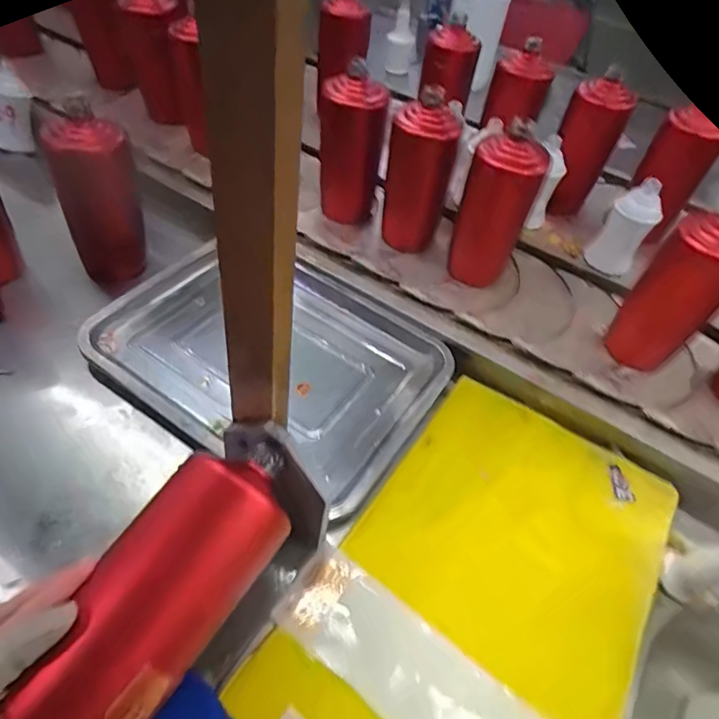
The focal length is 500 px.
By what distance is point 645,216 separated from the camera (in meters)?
0.625

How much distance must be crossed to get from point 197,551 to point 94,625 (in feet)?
0.199

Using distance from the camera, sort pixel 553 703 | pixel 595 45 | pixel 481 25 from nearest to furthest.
pixel 553 703 < pixel 481 25 < pixel 595 45

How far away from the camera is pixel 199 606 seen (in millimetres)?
292

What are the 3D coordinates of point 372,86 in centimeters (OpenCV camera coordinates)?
(1.7, -34.8, 63.0)

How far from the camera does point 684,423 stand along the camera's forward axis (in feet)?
1.776

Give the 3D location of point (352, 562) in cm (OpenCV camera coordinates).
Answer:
(-0.6, 17.1, 41.7)

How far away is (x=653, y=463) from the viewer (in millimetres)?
518

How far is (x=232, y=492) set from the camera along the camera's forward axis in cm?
30.6

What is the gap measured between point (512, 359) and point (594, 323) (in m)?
0.135

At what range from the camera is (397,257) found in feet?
2.278

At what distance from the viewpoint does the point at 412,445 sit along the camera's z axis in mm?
503

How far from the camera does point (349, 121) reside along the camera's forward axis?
640mm

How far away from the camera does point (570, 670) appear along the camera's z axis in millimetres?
386

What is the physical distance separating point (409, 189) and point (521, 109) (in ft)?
0.893

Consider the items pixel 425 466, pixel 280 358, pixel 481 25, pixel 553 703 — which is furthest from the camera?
pixel 481 25

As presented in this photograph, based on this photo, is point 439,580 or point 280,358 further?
point 439,580

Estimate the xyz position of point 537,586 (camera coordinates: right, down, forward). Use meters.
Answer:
(0.153, 0.195, 0.427)

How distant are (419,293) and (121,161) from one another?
388 mm

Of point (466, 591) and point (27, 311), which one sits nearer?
point (466, 591)

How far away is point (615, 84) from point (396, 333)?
1.560 ft

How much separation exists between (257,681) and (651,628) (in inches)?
13.52
